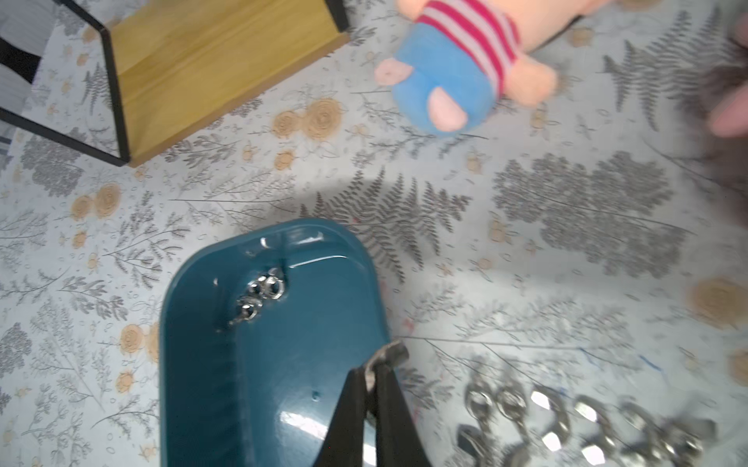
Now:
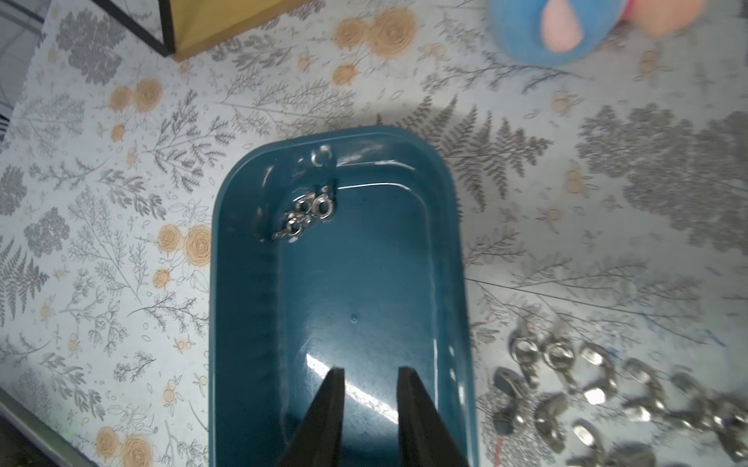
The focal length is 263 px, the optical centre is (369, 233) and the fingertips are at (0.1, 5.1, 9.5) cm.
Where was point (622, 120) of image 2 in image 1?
[527, 171]
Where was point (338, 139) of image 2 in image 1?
[275, 233]
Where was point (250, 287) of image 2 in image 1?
[207, 382]
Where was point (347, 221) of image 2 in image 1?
[298, 297]
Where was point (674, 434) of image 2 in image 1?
out of view
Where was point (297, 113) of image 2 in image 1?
[245, 200]
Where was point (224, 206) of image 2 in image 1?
[170, 310]
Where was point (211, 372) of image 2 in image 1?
out of view
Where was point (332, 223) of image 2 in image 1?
[285, 301]
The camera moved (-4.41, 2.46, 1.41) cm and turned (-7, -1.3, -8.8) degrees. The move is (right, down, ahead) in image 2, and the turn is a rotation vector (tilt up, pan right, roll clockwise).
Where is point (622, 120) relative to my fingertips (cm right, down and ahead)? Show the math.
In image 1: (527, 171)
Lens distortion: small
Corrected for the turn = (527, 171) rotated by (7, 1.3, 8.8) degrees = (551, 162)
Parallax in x = 551 − 622 = -71 px
Pixels from centre = 551 − 369 = 182 px
Depth = (focal length × move right − pixels from centre × move ahead) ÷ parallax = (263 × (-4.41) − 182 × 1.41) ÷ (-71) = (-1159.83 − 256.62) ÷ (-71) = -1416.45 ÷ (-71) = 19.9 cm
Right of the camera ≈ 19.2 cm
Down from the camera ≈ -8.1 cm
Offset = (right, down, depth) − fingertips = (19.2, -8.1, 19.9) − (0.1, 5.1, 9.5) = (19.1, -13.2, 10.4) cm
Between the fingers? no
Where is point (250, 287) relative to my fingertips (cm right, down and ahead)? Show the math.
In image 1: (207, 382)
Lens distortion: small
Corrected for the turn = (207, 382) rotated by (7, 1.3, 8.8) degrees = (206, 317)
Parallax in x = 206 − 250 = -44 px
Pixels from centre = 206 − 369 = -163 px
Depth = (focal length × move right − pixels from centre × move ahead) ÷ parallax = (263 × (-4.41) − (-163) × 1.41) ÷ (-44) = (-1159.83 − (-229.83)) ÷ (-44) = -930 ÷ (-44) = 21.1 cm
Right of the camera ≈ -9.6 cm
Down from the camera ≈ 4.0 cm
Offset = (right, down, depth) − fingertips = (-9.6, 4.0, 21.1) − (0.1, 5.1, 9.5) = (-9.7, -1.1, 11.6) cm
Between the fingers? no
